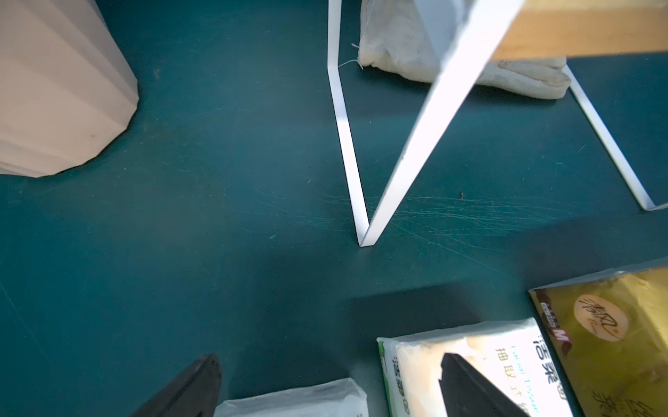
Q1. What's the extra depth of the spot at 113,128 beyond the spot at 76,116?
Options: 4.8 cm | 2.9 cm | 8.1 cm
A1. 2.9 cm

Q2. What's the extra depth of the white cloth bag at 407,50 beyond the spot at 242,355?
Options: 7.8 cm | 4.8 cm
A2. 7.8 cm

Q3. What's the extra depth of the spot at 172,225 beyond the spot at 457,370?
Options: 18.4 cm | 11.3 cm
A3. 11.3 cm

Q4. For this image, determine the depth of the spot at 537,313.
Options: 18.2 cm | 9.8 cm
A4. 18.2 cm

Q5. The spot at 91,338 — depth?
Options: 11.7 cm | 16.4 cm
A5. 16.4 cm

